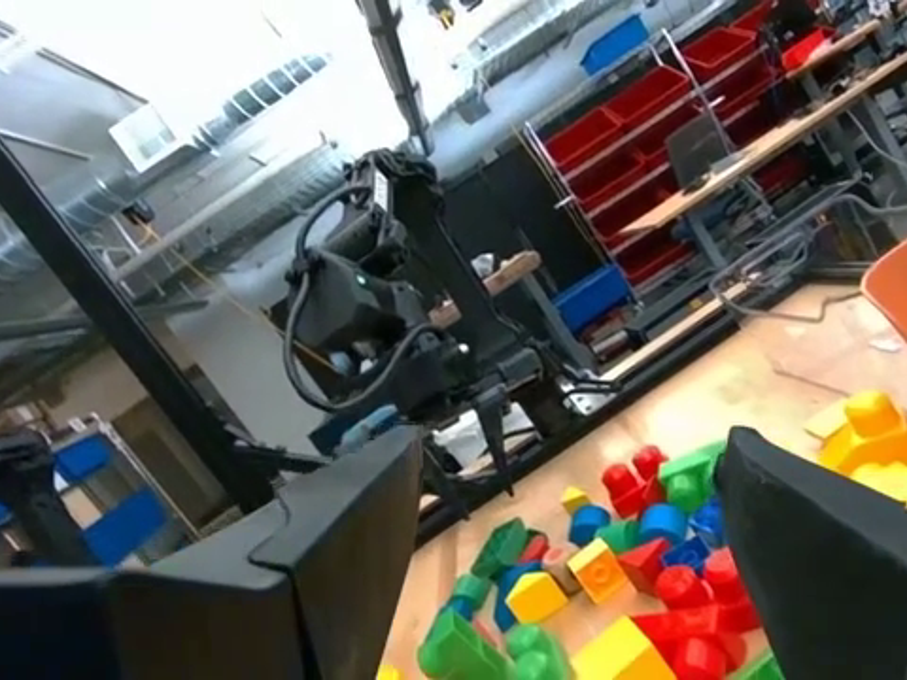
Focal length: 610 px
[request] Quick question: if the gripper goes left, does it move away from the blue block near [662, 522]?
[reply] Yes
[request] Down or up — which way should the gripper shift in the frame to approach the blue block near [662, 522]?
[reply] Down
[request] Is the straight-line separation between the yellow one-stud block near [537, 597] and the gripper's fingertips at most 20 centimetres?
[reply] No
